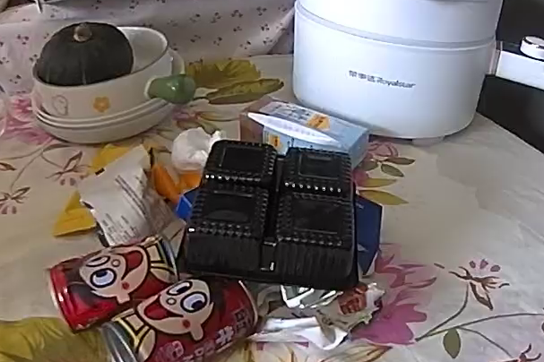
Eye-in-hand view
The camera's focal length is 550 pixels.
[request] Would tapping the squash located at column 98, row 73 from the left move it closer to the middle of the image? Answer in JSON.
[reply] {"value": "yes"}
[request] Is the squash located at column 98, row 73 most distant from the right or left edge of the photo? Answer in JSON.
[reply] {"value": "right"}
